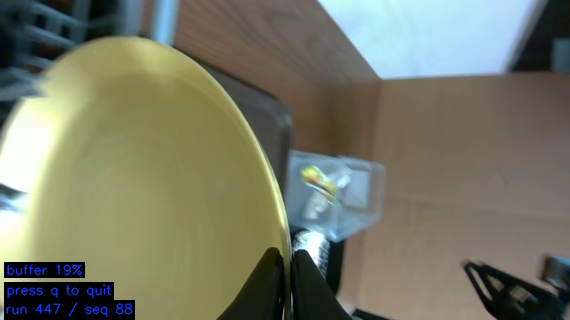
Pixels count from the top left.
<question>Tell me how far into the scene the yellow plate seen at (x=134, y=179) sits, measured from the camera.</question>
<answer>approximately 146 millimetres</answer>
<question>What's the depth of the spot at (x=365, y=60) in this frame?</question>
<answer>approximately 855 millimetres</answer>
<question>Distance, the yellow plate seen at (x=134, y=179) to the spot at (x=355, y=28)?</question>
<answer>approximately 663 millimetres</answer>
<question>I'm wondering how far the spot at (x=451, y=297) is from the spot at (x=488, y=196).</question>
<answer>approximately 337 millimetres</answer>
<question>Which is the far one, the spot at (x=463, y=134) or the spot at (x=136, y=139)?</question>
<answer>the spot at (x=463, y=134)</answer>
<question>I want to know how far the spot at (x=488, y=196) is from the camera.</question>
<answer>approximately 862 millimetres</answer>
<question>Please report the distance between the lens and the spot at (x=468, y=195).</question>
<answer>approximately 886 millimetres</answer>
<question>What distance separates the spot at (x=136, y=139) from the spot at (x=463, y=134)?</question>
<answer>approximately 988 millimetres</answer>
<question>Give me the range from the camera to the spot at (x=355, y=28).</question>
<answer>approximately 677 millimetres</answer>
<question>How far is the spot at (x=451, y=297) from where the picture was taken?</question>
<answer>approximately 889 millimetres</answer>
